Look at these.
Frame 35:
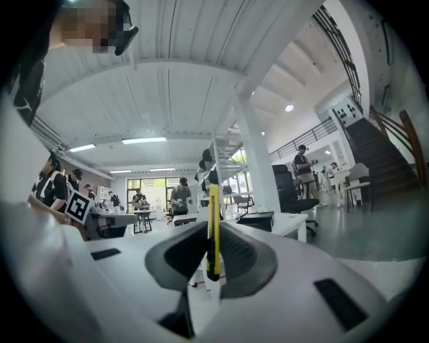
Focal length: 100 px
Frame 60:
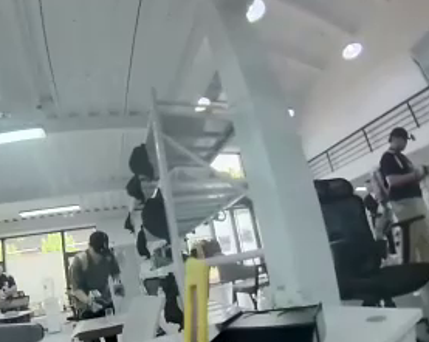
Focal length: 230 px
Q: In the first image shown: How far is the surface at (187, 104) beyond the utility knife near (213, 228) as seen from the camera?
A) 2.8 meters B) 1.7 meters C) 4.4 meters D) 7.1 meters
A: B
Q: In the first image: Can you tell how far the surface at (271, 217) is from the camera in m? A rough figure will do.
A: 0.6 meters
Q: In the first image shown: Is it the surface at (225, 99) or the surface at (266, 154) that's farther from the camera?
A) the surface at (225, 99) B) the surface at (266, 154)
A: A
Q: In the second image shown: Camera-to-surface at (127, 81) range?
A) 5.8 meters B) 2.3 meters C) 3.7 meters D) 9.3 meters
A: B
